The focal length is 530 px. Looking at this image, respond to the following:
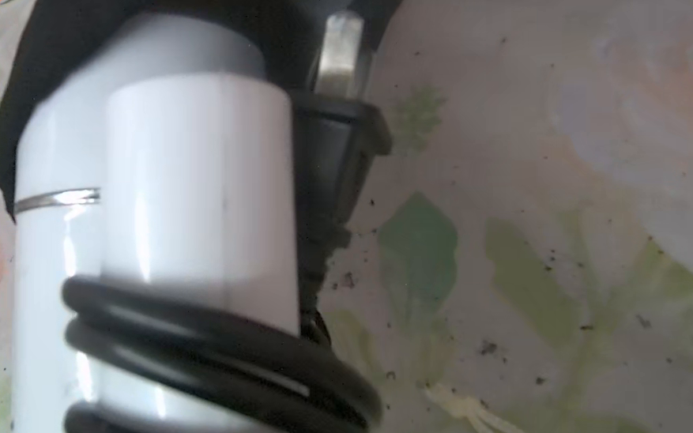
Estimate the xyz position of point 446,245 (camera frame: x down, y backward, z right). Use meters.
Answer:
(0.010, -0.215, 0.034)

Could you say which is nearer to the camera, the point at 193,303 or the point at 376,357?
the point at 193,303

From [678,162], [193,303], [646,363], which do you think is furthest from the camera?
[678,162]

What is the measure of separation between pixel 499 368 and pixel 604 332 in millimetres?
33

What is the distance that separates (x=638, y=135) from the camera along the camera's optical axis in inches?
8.49

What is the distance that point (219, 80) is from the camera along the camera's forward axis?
0.248 ft

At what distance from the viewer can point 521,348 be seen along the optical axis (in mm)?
197

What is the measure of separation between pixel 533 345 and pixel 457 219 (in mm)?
48

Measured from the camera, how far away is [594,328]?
0.195m

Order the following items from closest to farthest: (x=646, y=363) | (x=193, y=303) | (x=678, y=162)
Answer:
(x=193, y=303) → (x=646, y=363) → (x=678, y=162)

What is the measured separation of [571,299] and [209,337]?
0.160 metres

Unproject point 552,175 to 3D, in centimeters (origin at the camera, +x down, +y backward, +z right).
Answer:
(-1.5, -21.7, 7.1)

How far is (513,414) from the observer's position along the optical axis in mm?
190

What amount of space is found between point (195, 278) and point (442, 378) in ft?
0.475

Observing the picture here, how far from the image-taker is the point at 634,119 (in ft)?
0.715

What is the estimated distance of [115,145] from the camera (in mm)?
76

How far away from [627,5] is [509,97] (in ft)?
0.175

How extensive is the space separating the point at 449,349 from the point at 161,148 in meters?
0.151

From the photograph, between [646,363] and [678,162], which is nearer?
[646,363]

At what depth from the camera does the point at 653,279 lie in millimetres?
197

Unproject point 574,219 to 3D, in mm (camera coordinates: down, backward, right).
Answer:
(0, -209, 75)

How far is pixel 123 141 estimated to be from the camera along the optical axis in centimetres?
7.5

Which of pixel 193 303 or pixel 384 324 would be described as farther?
pixel 384 324
